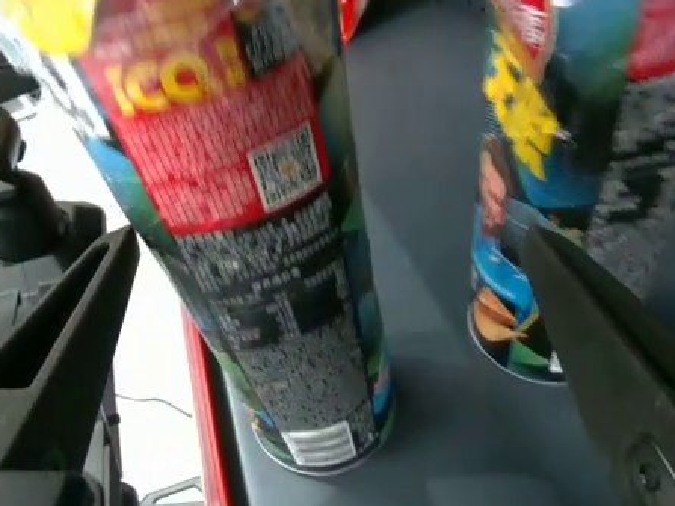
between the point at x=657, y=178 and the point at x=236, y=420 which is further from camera the point at x=236, y=420
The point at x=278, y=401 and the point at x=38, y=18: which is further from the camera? the point at x=278, y=401
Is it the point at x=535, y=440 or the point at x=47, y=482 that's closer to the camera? the point at x=47, y=482
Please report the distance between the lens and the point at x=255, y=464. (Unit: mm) 226 millimetres
